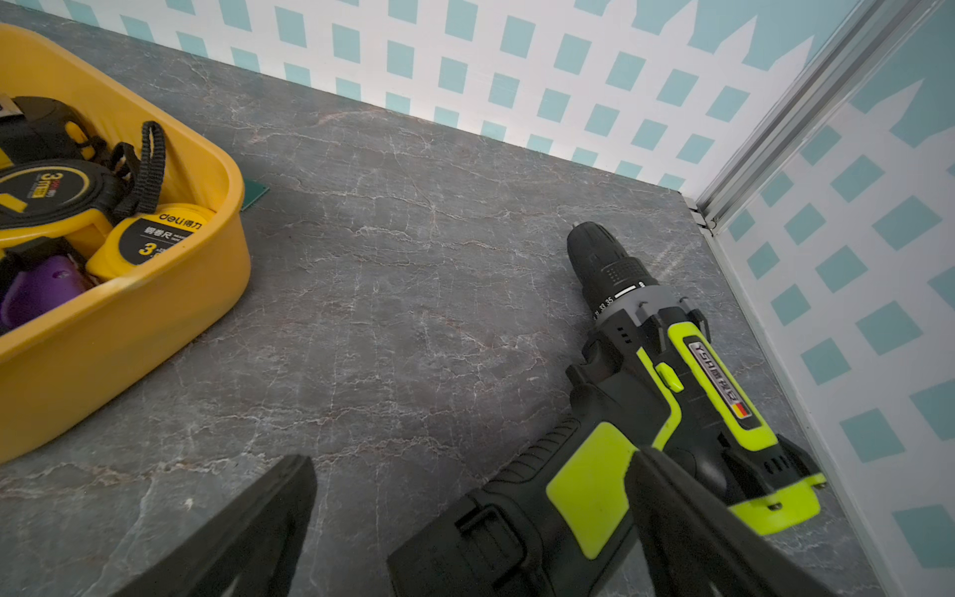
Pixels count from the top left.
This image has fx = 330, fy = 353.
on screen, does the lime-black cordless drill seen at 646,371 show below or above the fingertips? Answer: above
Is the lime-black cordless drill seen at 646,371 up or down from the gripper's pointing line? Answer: down
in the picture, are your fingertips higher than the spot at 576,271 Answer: no
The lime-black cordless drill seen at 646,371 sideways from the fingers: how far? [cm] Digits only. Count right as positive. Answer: +9.3
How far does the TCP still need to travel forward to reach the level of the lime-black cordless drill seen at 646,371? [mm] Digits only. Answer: 78
